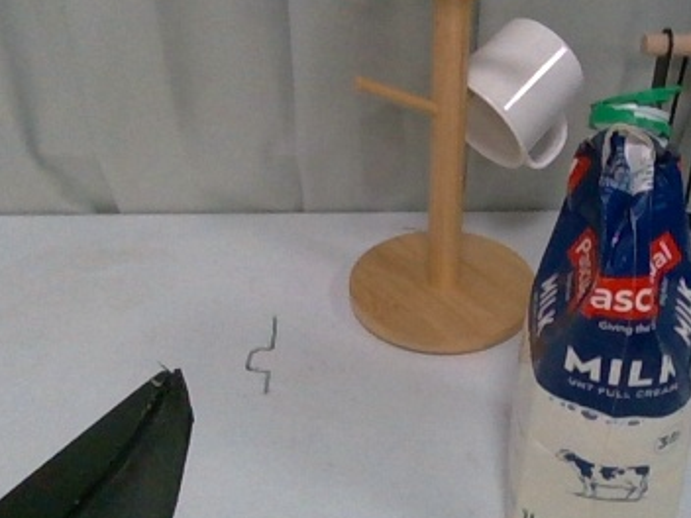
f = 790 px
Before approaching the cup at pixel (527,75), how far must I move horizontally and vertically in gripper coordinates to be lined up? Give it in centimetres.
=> The alignment correction needed for the cup at pixel (527,75) in gripper coordinates is 5.4 centimetres right and 9.4 centimetres down.
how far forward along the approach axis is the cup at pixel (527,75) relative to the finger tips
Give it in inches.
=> The forward offset of the cup at pixel (527,75) from the gripper's fingertips along the tool axis is 14.6 inches.
